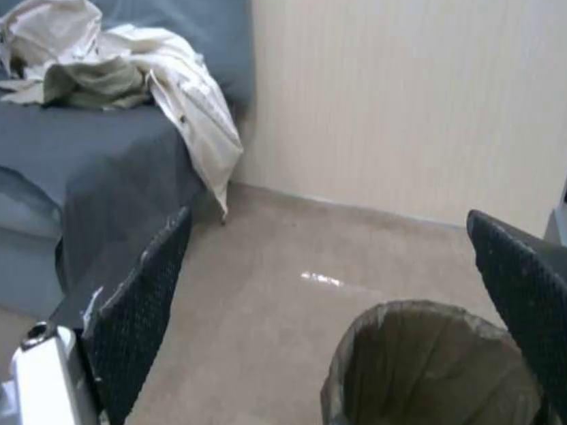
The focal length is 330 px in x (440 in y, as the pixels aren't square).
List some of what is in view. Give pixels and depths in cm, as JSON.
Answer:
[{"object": "trash can", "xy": [435, 372], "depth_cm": 40.6}]

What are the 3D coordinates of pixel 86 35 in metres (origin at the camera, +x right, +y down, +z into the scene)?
(-0.565, -0.381, 0.973)

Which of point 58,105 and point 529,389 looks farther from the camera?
point 58,105

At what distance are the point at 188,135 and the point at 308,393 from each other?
55.5 cm

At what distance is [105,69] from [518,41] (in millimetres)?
1174

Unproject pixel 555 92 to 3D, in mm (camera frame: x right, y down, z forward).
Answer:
(846, -281, 1014)

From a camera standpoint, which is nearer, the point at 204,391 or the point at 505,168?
the point at 204,391

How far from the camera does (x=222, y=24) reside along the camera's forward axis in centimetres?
104.7

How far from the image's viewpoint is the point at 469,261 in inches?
40.29

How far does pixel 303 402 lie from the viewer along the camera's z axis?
0.599m

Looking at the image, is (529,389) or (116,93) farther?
(116,93)

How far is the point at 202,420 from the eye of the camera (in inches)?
21.95

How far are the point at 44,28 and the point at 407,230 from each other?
1215 mm

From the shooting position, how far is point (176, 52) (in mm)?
984

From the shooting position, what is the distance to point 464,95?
42.02 inches

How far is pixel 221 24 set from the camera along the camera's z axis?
104.6cm

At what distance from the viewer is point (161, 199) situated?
803mm

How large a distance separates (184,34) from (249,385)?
81.3 cm
